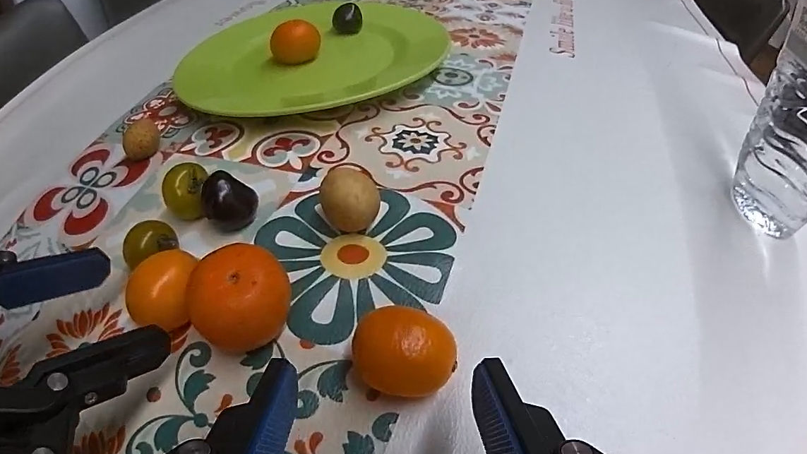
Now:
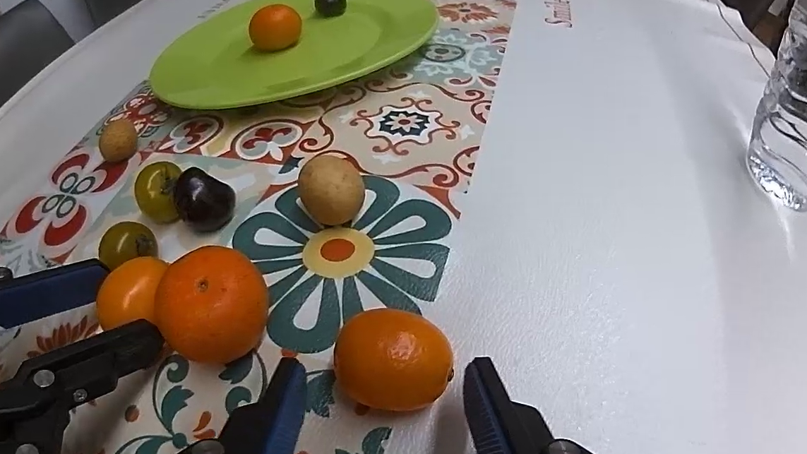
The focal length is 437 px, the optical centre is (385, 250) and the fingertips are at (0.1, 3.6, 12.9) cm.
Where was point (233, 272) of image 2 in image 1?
[262, 268]
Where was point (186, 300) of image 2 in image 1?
[218, 290]
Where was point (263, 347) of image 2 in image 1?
[283, 338]
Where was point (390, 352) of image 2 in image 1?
[403, 343]
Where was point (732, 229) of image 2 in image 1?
[714, 252]
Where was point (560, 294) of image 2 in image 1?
[552, 301]
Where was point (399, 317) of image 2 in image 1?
[411, 314]
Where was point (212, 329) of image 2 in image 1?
[242, 317]
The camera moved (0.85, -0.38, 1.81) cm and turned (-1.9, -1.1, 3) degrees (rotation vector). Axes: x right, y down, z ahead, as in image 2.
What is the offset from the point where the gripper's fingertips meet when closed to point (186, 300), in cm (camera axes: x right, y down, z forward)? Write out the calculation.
Match in image 1: (218, 290)
Lens distortion: too large to triangulate
Depth by eye ≈ 12.8 cm
Right of the camera ≈ -6.3 cm
Down from the camera ≈ 1.6 cm
Offset = (right, down, depth) - fingertips = (-6.3, 1.6, 12.8) - (0.1, 3.6, 12.9) = (-6.4, -2.0, -0.1) cm
Would the fingertips close on that exact spot? no
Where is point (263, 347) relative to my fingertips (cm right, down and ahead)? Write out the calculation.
Match in image 1: (283, 338)
Lens distortion: small
With the camera's turn undone = (283, 338) rotated by (1.9, 1.1, -3) degrees = (297, 328)
Parallax in x = 297 - 263 = 34 px
Pixels from centre = 297 - 385 = -88 px
Depth = (focal length × move right - pixels from centre × move ahead) / parallax = (437 × 0.85 - (-88) × 1.81) / 34 = (371.45 - (-159.28)) / 34 = 530.73 / 34 = 15.6 cm
Right of the camera ≈ -4.6 cm
Down from the camera ≈ 3.6 cm
Offset = (right, down, depth) - fingertips = (-4.6, 3.6, 15.6) - (0.1, 3.6, 12.9) = (-4.7, 0.0, 2.7) cm
Would the fingertips close on that exact spot? no
